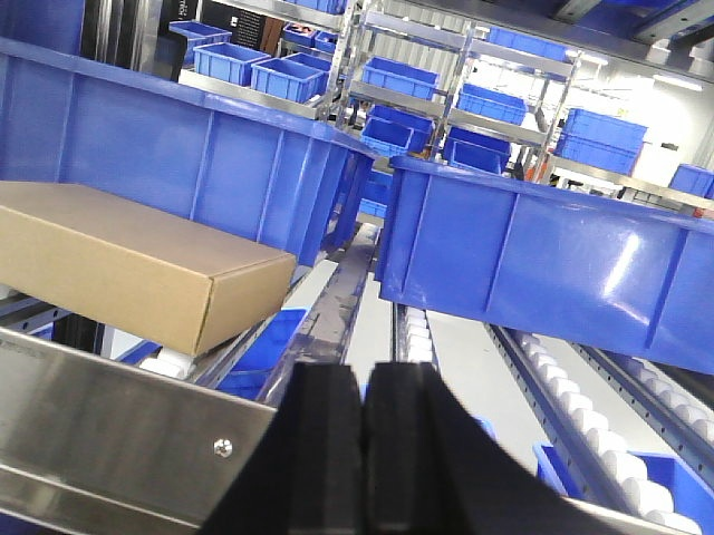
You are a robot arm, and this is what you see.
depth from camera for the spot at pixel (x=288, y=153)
19.7 inches
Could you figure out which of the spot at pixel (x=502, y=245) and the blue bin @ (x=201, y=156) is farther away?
the spot at pixel (x=502, y=245)
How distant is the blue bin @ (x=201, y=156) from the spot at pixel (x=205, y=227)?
2.7 inches
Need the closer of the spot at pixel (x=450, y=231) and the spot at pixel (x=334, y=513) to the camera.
the spot at pixel (x=334, y=513)
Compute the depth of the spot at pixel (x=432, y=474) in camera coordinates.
3.2 inches
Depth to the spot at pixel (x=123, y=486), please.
10.3 inches
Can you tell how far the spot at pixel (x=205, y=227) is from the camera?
19.5 inches
